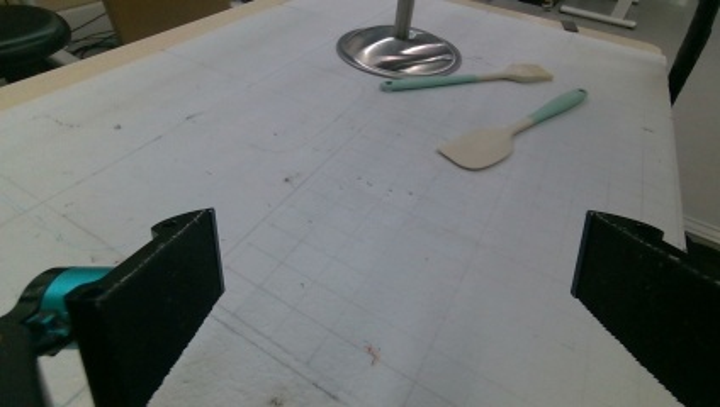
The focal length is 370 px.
1. how far away is the spatula seen at (501,134) from the camera in this shot
Measure in m. Digits only.
0.327
2. How far does the spatula seen at (501,134) sit from the point at (67,158) in m? Digits only.
0.346
3. Straight-line distance, the point at (571,50) to the point at (315,97) in m? Digits only.
0.367
4. Does the point at (433,55) fall at a range of less than 0.2 metres from the camera? Yes or no?
no
5. From this vantage point, how far off is the point at (571,50) in m? Digits only.
0.487
6. Which is nearest the camera out of the point at (369,253) and the point at (315,97)?
point at (369,253)
7. Between the point at (656,114) and the point at (433,55), what's the distance in m? Digits only.
0.241
